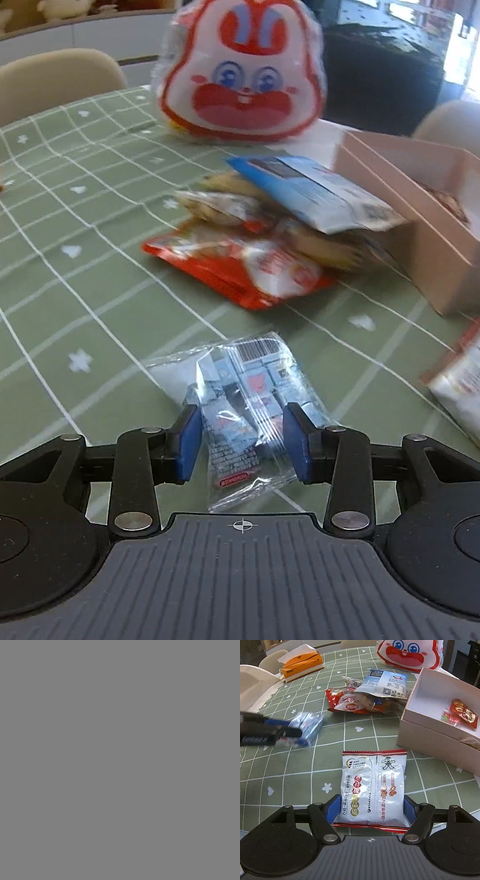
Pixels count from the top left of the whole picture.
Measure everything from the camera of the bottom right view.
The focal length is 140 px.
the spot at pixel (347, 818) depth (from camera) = 12.3 cm
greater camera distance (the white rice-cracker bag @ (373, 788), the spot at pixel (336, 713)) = the spot at pixel (336, 713)
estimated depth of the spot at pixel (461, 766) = 16.8 cm
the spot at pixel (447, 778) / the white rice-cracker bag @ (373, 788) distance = 11.3 cm
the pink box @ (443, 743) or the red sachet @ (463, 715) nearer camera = the pink box
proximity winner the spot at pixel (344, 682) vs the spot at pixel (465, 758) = the spot at pixel (465, 758)
